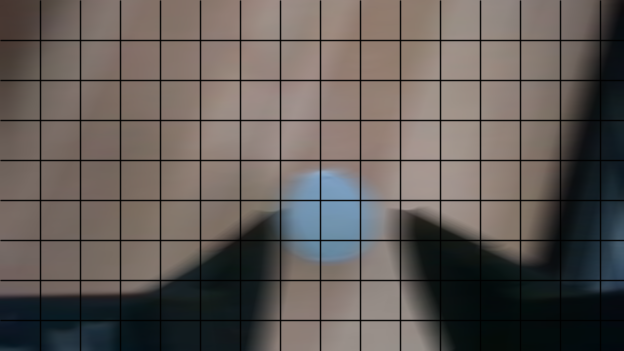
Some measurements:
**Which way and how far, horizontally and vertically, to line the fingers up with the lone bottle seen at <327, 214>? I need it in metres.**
left 0.005 metres / up 0.012 metres

